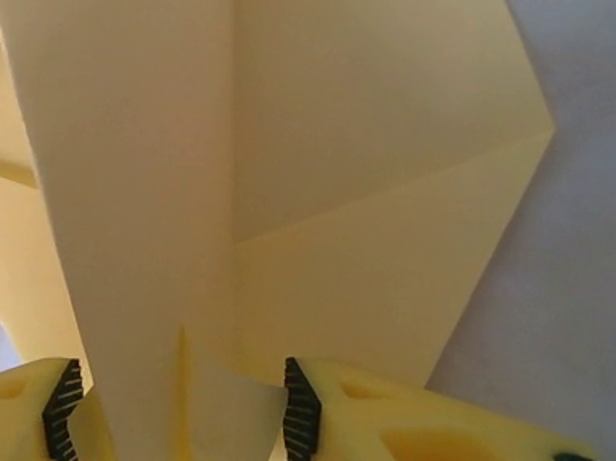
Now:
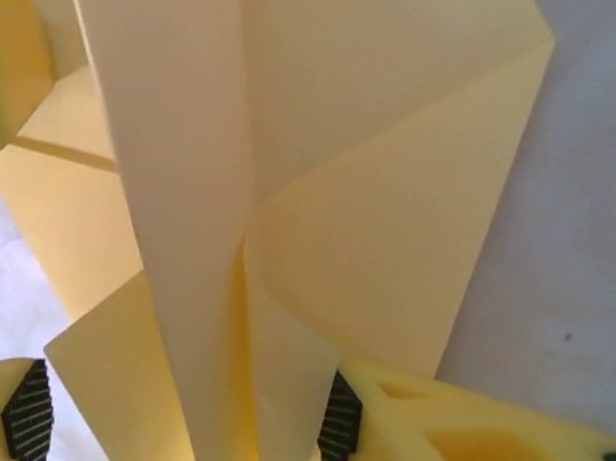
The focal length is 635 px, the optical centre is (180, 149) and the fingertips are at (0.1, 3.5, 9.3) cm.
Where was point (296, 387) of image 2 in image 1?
[237, 439]
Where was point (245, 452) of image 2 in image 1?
out of view
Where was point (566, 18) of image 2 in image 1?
[569, 105]
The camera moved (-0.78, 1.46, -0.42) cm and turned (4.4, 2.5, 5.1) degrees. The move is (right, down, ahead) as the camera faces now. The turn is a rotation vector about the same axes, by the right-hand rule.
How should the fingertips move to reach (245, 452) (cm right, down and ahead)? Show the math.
Match in image 1: out of view, so can't triangulate
Depth by eye ≈ 9.7 cm
Right of the camera = (x - centre x) · depth / focal length = (245 - 180) · 9.7 / 635 = 1.0 cm
Down from the camera = (y - centre y) · depth / focal length = (452 - 149) · 9.7 / 635 = 4.6 cm
Offset = (right, down, depth) - fingertips = (1.0, 4.6, 9.7) - (0.1, 3.5, 9.3) = (0.9, 1.1, 0.4) cm
Between the fingers? maybe
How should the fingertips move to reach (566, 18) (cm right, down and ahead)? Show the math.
Match in image 1: (569, 105)
Lens distortion: small
With the camera's turn undone = (569, 105) rotated by (-4.4, -2.5, -5.1) degrees = (527, 122)
Parallax in y = 122 - 18 = 104 px
Pixels from centre = 122 - 149 = -27 px
Depth = (focal length · move down - pixels from centre · move ahead) / parallax = (635 · 1.46 - (-27) · (-0.42)) / 104 = (927.1 - 11.34) / 104 = 915.76 / 104 = 8.8 cm
Right of the camera = (x - centre x) · depth / focal length = (566 - 180) · 8.8 / 635 = 5.3 cm
Down from the camera = (y - centre y) · depth / focal length = (18 - 149) · 8.8 / 635 = -1.8 cm
Offset = (right, down, depth) - fingertips = (5.3, -1.8, 8.8) - (0.1, 3.5, 9.3) = (5.2, -5.3, -0.5) cm
Between the fingers? no
